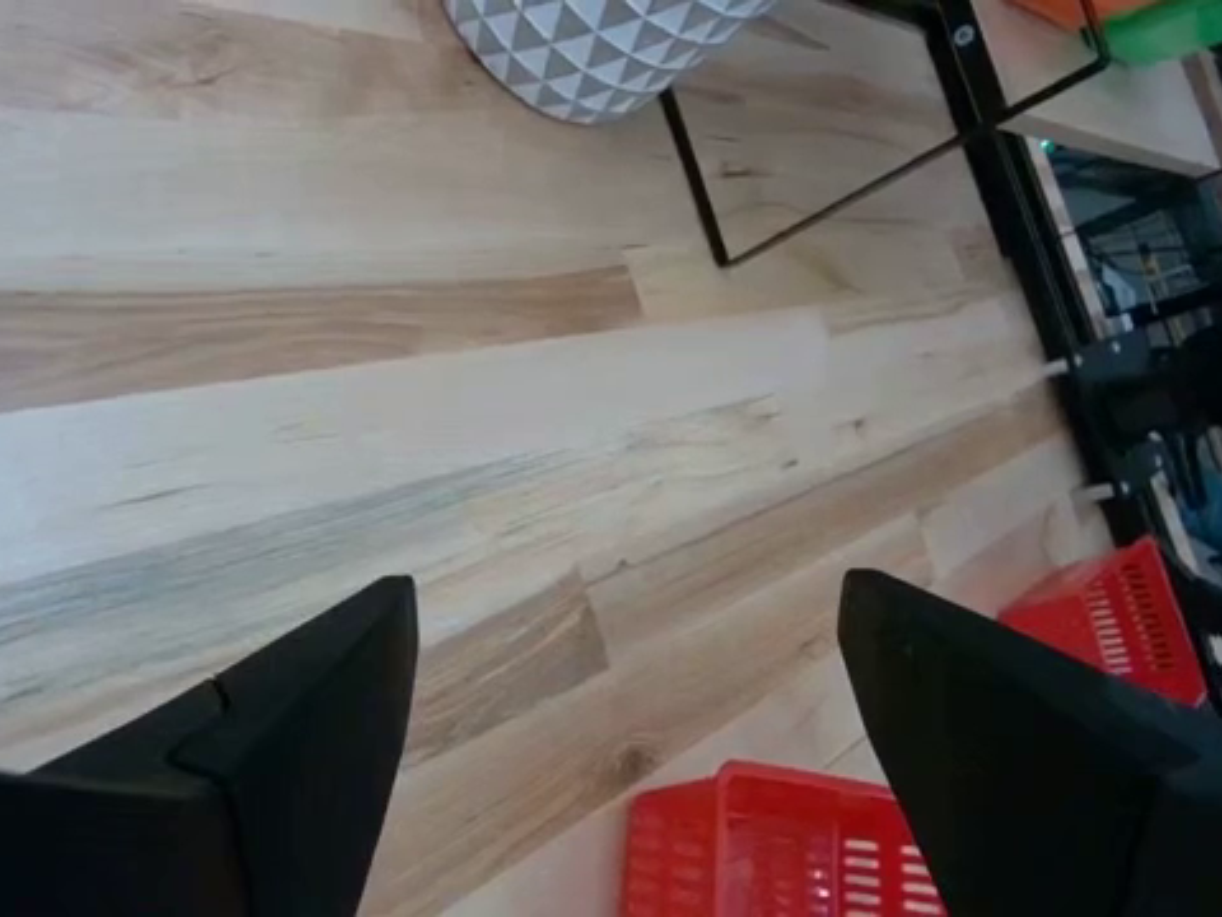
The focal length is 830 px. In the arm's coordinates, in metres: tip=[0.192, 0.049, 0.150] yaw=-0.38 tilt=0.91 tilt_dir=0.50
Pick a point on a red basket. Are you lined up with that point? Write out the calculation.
Red basket: at (767, 841)
Going straight down, the gripper lands at: (220, 672)
Gap right in the picture ≈ 0.231 m
Gap up in the picture ≈ -0.062 m
Picture right, in the arm's axes = (cos(yaw), sin(yaw)) = (cos(-0.38), sin(-0.38)) = (0.929, -0.371)
Picture up, in the arm's axes = (-sin(yaw), cos(yaw)) = (0.371, 0.929)
Move = gap right × picture right + gap up × picture up = 0.231 × (0.929, -0.371) + (-0.062) × (0.371, 0.929) = (0.192, -0.143) m
Goal = tip + move = (0.192, 0.049) + (0.192, -0.143) = (0.384, -0.094) m
Length of the move = √(0.192² + (-0.143)²) = 0.239 m
Lined up (within 0.02 m)? 0.239 ≥ 0.02, so no
